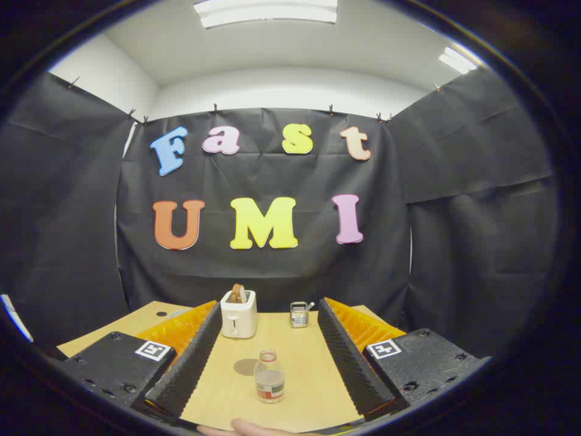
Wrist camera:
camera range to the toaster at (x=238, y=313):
57 cm
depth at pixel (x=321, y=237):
101 cm
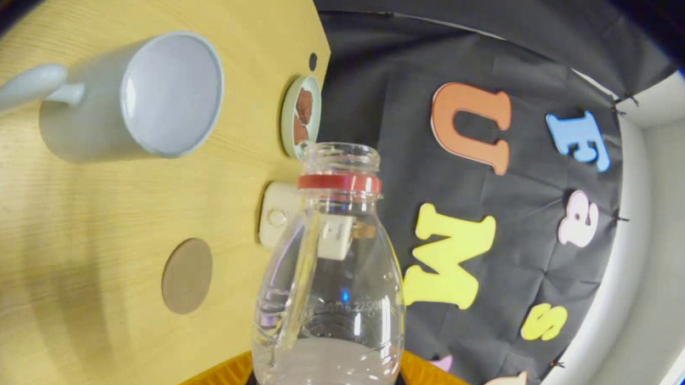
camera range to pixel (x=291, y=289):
9 cm
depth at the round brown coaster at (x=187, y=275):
28 cm
